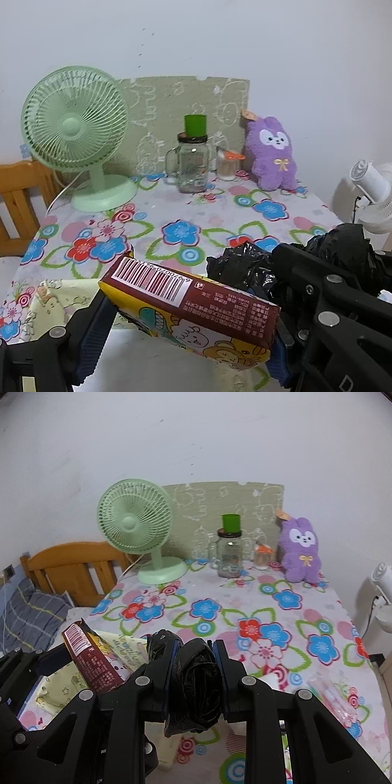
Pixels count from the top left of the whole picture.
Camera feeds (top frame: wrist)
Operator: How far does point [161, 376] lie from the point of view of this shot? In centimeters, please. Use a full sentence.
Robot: The estimated depth of point [161, 376] from the camera is 19.2 cm.
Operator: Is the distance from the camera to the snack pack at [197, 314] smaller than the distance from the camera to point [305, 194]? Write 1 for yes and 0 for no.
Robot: 1
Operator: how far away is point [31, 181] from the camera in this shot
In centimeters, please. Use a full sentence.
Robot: From the lens, point [31, 181] is about 56.1 cm away.
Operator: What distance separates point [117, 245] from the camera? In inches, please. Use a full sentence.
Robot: Looking through the camera, point [117, 245] is about 15.7 in away.
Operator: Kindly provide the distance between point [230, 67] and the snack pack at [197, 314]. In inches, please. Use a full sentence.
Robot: Measured in 3D, the distance from point [230, 67] to the snack pack at [197, 314] is 25.5 in.
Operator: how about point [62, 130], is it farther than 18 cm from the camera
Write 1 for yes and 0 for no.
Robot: 1
